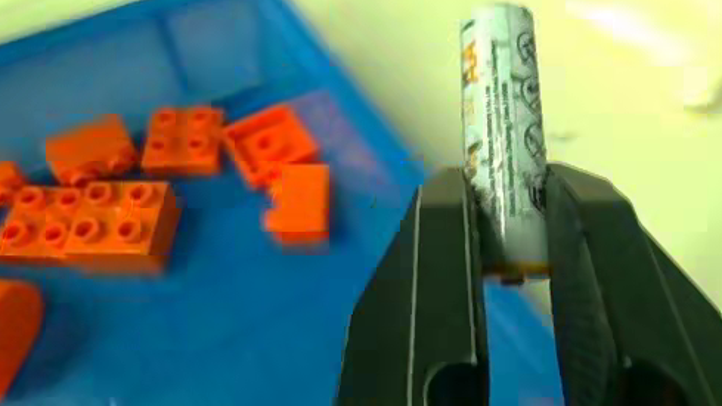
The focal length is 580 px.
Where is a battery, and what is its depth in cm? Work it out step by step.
Location: (504, 138)
Edge pixels: (464, 142), (544, 140)
Span in pixels = sqrt((544 - 464)^2 + (142 - 140)^2) = 80 px
Real span: about 1.4 cm
Depth = focal length * real span / span in pixels = 580 * 1.4 / 80 = 10.2 cm
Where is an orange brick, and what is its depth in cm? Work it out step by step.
Location: (182, 145)
Edge pixels: (146, 141), (219, 141)
Span in pixels = 219 - 146 = 73 px
Real span: about 3.0 cm
Depth = focal length * real span / span in pixels = 580 * 3.0 / 73 = 23.8 cm
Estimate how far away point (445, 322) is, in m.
0.062
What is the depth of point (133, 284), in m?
0.219
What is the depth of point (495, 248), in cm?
8.9
